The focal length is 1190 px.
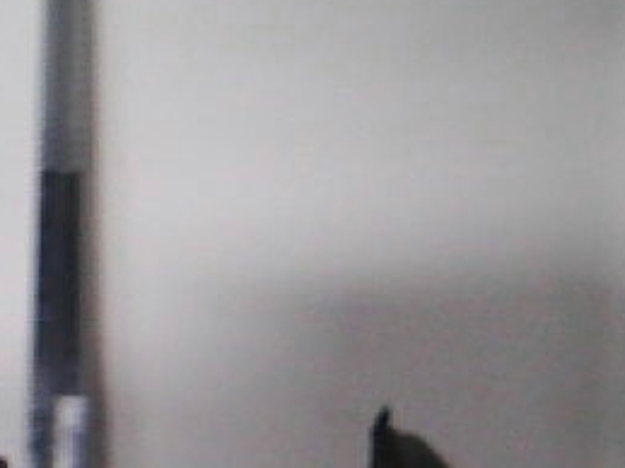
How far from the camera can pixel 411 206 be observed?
18.3cm

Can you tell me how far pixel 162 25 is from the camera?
18.9cm

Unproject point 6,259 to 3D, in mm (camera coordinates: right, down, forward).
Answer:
(-49, 4, 188)

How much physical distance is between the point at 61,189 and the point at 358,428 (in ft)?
0.195

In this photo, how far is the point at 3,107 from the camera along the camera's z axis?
0.624ft

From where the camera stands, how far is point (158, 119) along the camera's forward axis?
188 mm

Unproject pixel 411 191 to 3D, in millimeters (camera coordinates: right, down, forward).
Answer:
(15, -6, 183)

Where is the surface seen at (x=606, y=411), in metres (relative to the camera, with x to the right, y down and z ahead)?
(0.041, 0.025, 0.176)

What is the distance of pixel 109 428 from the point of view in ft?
0.607

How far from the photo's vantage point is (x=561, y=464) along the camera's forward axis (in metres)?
0.179

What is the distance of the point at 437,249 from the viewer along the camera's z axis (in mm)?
183

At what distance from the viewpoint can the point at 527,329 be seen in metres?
0.180

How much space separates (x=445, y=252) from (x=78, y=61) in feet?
0.214

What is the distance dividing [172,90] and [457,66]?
0.044 metres

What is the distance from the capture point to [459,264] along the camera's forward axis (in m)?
0.182

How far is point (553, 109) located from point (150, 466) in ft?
0.268

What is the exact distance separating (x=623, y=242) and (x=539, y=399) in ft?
0.084
